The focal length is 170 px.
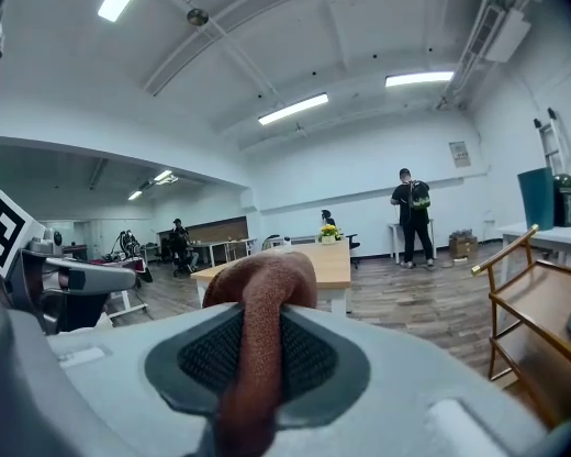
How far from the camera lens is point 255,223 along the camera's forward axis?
428.7cm

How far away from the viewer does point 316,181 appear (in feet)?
12.142

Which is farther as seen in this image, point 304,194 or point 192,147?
point 304,194

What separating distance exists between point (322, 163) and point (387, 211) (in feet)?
5.730

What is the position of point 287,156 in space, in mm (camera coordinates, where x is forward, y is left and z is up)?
(3865, -67, 1759)

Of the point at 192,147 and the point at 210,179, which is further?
the point at 210,179

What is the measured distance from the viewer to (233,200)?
15.091 ft

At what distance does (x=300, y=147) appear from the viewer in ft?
12.251

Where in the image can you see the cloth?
(254, 334)

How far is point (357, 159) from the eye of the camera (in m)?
3.333

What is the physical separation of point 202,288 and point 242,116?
3259 mm

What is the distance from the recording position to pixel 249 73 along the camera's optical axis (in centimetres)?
189.9

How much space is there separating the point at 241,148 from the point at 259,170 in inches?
29.34

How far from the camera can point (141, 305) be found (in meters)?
1.706

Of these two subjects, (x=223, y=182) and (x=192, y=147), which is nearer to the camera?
(x=192, y=147)

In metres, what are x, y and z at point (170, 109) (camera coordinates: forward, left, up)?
(2.041, 1.916, 2.066)

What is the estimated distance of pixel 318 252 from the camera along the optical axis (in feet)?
3.952

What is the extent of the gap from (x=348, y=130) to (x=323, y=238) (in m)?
3.089
